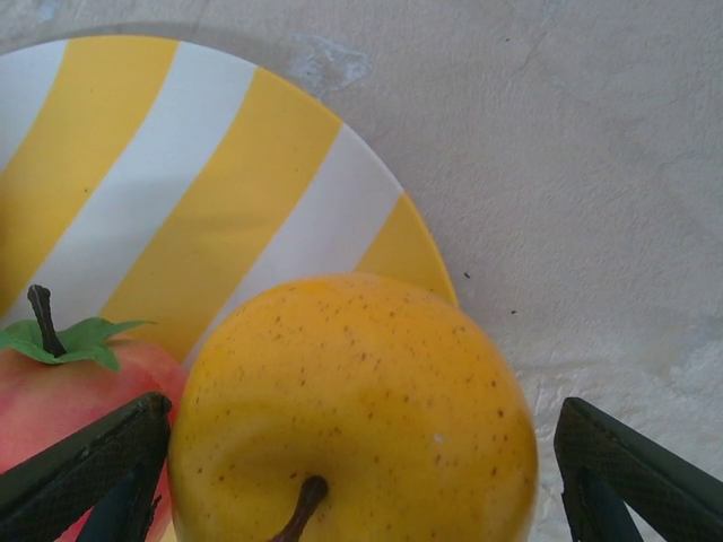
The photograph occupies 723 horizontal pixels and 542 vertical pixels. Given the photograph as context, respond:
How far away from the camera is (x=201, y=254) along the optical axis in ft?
0.496

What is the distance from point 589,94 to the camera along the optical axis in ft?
0.479

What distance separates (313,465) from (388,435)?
14mm

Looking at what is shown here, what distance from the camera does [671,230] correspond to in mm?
140

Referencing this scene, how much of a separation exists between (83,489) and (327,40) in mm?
150

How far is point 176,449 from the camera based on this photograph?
0.084 metres

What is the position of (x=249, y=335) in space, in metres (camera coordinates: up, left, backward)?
(-0.013, 0.020, -0.083)

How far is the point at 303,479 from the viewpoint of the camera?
0.247 ft

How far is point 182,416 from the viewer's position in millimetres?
86

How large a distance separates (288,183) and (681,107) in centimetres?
13.0

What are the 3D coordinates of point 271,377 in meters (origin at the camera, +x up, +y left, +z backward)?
(-0.019, 0.015, -0.077)

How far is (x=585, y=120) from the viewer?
146 millimetres

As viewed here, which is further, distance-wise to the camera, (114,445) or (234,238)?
(234,238)

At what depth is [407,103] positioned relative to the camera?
0.153 m

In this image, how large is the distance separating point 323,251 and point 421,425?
8.2 centimetres

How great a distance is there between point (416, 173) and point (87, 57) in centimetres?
12.3

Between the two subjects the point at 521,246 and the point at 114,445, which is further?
the point at 521,246

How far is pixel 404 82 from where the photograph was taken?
0.153 m

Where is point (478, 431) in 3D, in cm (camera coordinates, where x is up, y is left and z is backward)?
(-2.7, -2.0, -7.4)

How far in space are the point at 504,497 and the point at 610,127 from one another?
0.125 metres
